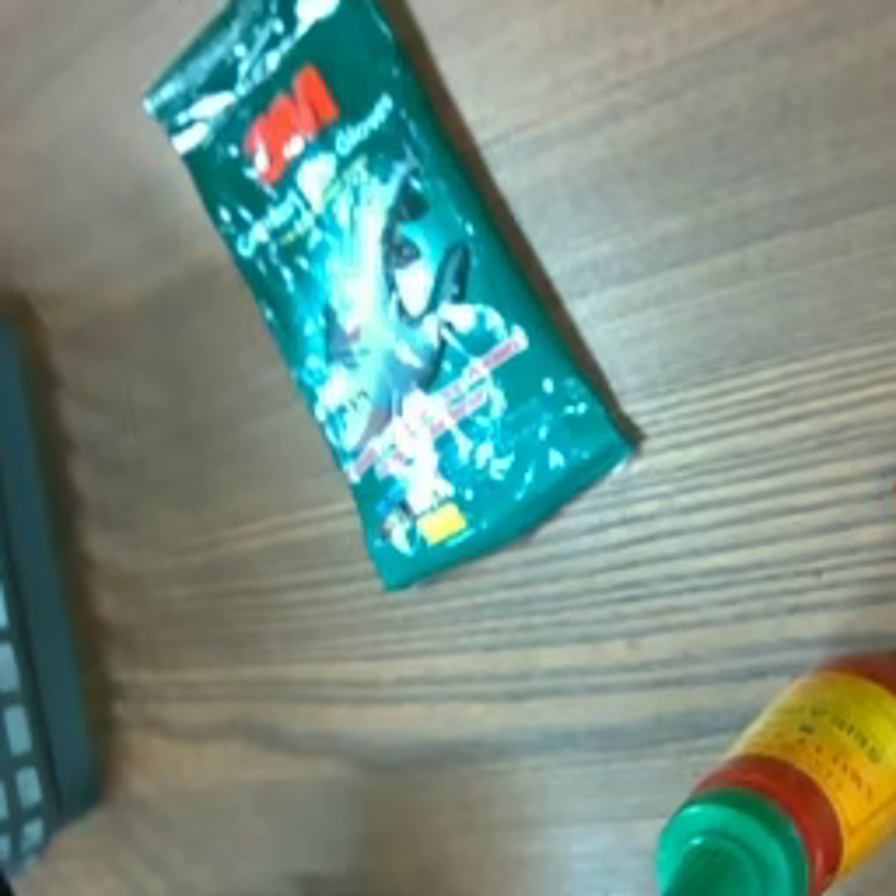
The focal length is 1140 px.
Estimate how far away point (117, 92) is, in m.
0.608
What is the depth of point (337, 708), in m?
0.571
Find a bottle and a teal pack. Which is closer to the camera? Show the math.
Bottle: at (831, 775), depth ≈ 32.3 cm
Teal pack: at (456, 407), depth ≈ 48.6 cm
Depths: 32.3 < 48.6
Closer to the camera: bottle
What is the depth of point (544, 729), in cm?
50.6
